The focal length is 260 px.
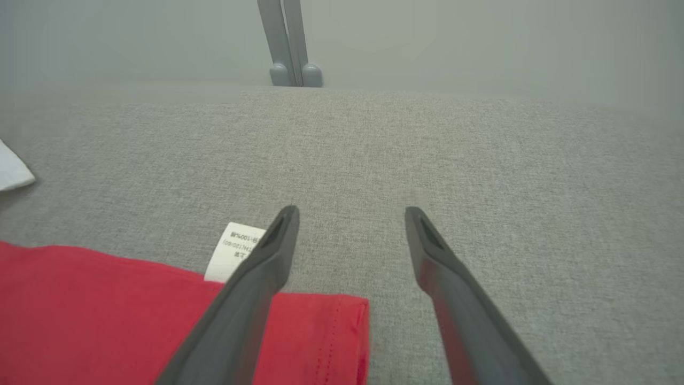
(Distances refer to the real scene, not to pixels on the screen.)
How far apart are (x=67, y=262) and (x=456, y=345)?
0.673 feet

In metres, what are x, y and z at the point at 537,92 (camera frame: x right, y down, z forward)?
(0.389, -0.196, 0.512)

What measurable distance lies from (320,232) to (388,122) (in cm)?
12.2

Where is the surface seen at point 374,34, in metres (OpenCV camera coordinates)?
(0.059, -0.281, 0.468)

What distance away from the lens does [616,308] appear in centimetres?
13.6

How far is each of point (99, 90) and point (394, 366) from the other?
0.373 m

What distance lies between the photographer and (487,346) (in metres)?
0.057

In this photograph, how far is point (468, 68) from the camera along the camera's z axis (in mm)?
494

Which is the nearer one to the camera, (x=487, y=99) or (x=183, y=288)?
(x=183, y=288)

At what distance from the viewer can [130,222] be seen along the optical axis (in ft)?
0.548

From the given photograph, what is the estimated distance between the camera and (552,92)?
0.505 m

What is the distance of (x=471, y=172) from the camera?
19.3cm

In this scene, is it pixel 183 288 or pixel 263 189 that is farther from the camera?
pixel 263 189

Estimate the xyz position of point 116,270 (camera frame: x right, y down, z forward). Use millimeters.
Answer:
(-126, 45, 144)

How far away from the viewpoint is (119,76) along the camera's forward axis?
603mm

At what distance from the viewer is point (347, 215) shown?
17.0cm

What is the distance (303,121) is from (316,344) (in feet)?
0.564

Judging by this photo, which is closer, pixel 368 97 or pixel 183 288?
pixel 183 288

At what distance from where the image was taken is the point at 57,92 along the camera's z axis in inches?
10.70

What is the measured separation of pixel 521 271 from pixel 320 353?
11.9 centimetres

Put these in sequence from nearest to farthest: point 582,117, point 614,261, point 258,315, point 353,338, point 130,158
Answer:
point 258,315, point 353,338, point 614,261, point 130,158, point 582,117

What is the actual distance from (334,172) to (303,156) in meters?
0.029

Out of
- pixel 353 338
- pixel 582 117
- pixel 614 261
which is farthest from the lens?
pixel 582 117
